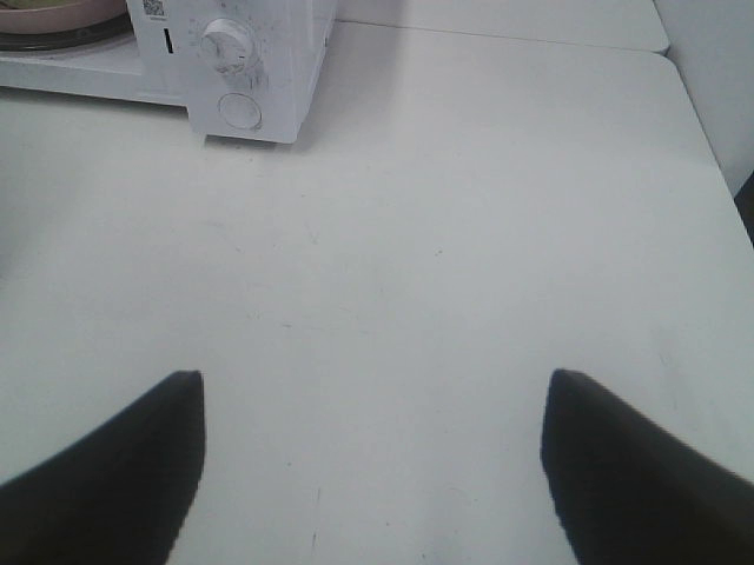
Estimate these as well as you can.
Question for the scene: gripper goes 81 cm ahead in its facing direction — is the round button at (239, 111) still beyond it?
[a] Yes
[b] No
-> [b] No
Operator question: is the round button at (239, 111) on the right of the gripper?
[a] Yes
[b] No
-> [b] No
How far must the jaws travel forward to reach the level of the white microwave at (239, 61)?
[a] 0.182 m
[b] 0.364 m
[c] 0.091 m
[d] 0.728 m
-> [b] 0.364 m
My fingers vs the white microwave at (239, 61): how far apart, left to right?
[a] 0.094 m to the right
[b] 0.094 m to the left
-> [b] 0.094 m to the left
